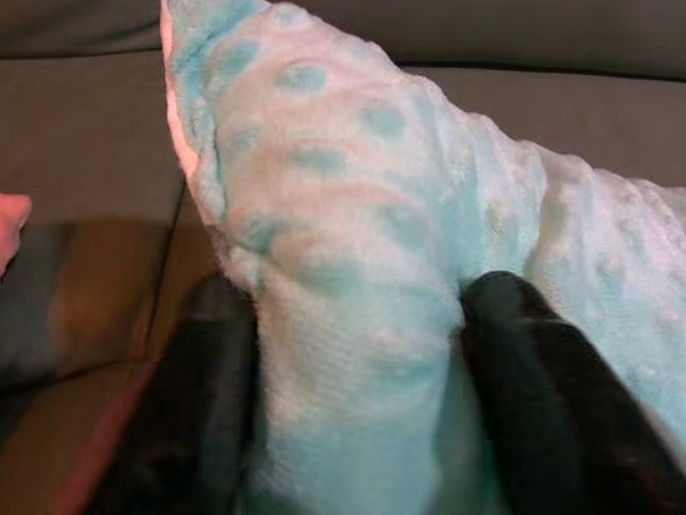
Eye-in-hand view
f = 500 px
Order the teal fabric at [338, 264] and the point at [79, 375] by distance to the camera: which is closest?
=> teal fabric at [338, 264]
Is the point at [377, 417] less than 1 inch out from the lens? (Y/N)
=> N
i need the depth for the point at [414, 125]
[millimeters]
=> 102
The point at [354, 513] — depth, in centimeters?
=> 6
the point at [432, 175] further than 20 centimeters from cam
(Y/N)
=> N
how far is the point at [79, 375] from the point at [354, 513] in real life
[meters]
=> 0.29
